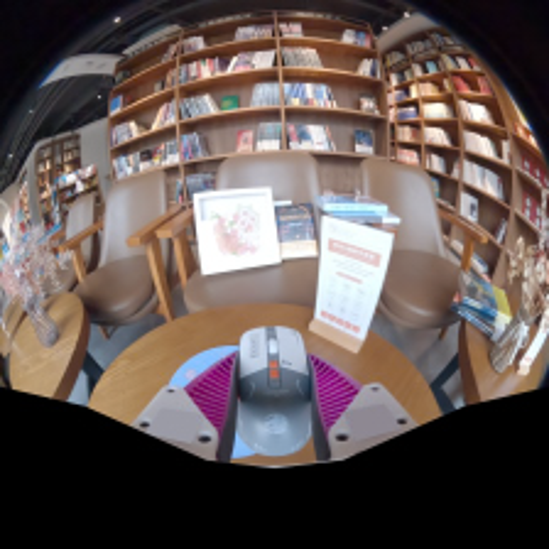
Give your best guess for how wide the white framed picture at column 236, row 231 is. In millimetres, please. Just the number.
284
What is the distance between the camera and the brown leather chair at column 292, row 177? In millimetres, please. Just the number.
838
